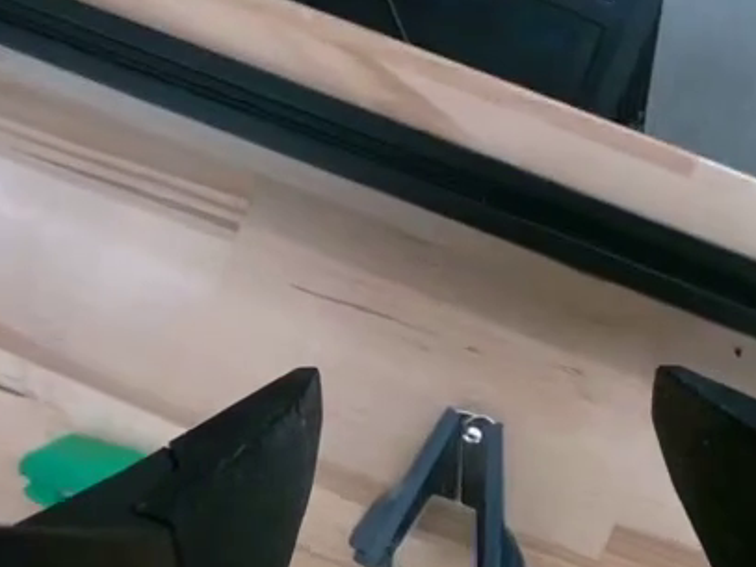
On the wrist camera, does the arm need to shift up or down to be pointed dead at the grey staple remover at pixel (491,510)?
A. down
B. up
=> A
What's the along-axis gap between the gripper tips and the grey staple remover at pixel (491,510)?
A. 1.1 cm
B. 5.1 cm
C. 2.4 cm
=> B
